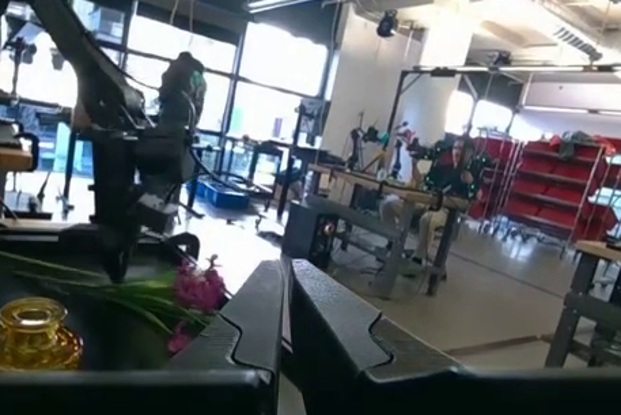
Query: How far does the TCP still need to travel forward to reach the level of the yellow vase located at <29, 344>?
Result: ~16.8 centimetres
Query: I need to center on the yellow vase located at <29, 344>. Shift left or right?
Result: left
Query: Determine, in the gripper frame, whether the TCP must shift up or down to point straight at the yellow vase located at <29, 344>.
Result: down
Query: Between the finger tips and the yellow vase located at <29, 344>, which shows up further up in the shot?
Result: the finger tips
